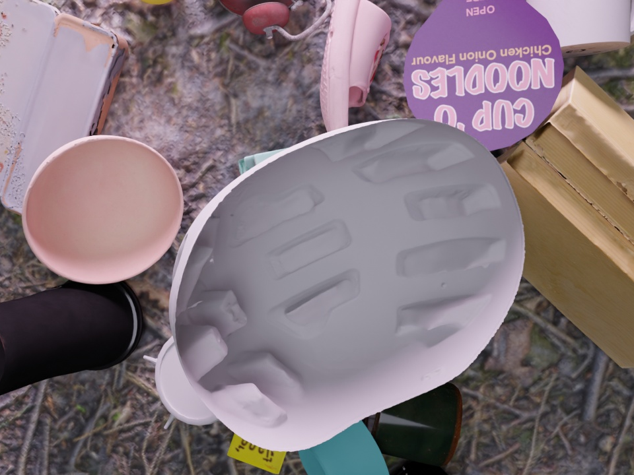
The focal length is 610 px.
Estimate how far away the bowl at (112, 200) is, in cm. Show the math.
Edge pixels: (21, 209), (183, 209)
True size ≈ 16.2 cm
Size in the image = 183 − 21 = 162 px
Depth = focal length × true size / size in the image = 610 × 16.2 / 162 = 61.0 cm
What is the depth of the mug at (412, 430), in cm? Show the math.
Edge pixels: (371, 434), (461, 395)
True size ≈ 9.9 cm
Size in the image = √((461 − 371)² + (434 − 395)²) = 98 px
Depth = focal length × true size / size in the image = 610 × 9.9 / 98 = 61.6 cm
